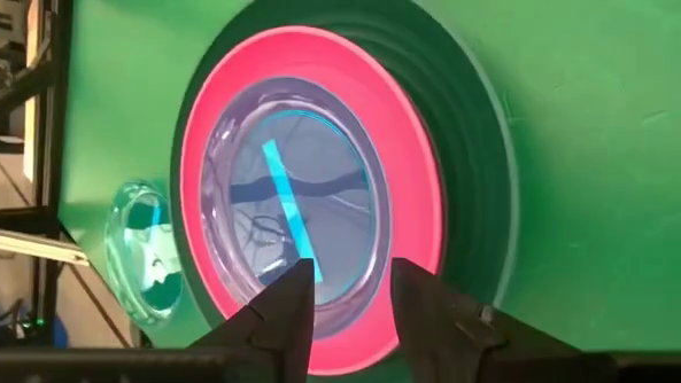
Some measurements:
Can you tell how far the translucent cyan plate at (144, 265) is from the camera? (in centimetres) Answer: 39.7
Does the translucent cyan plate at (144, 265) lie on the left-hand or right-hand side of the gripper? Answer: left
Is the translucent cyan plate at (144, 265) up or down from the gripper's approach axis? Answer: down
